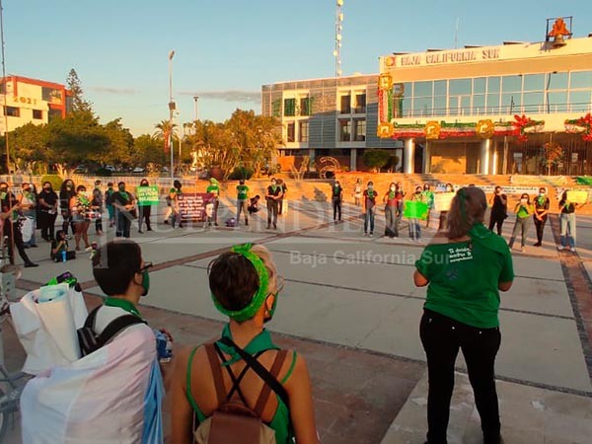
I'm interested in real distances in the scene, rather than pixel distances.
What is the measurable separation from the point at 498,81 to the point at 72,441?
3670 centimetres

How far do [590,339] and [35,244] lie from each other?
1129 centimetres

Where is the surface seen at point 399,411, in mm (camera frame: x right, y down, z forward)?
(802, 1479, 3803)

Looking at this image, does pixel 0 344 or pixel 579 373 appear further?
pixel 579 373

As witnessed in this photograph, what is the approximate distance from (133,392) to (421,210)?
12433 millimetres

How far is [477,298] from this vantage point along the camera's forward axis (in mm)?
2951

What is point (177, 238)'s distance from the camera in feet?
42.8

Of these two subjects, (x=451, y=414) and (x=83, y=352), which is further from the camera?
(x=451, y=414)

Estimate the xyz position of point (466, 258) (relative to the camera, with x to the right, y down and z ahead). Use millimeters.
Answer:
(1026, 217, 2954)

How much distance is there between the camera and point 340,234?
1426 cm

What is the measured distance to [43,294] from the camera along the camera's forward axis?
2299 mm

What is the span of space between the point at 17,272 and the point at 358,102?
167ft

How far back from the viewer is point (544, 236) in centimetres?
1441

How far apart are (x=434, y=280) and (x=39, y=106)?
72.6m

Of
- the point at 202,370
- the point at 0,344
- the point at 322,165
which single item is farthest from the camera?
the point at 322,165

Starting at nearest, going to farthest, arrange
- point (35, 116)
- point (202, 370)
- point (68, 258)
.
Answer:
point (202, 370) → point (68, 258) → point (35, 116)

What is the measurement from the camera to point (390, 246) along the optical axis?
40.0 feet

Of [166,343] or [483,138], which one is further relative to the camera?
[483,138]

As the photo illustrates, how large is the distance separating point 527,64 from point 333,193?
23.5m

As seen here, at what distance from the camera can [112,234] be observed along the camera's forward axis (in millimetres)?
13334

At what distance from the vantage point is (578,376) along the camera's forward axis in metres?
4.58

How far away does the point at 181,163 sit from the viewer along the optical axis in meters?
63.0

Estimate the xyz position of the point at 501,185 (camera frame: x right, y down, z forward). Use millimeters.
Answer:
(12491, -2253, 29806)
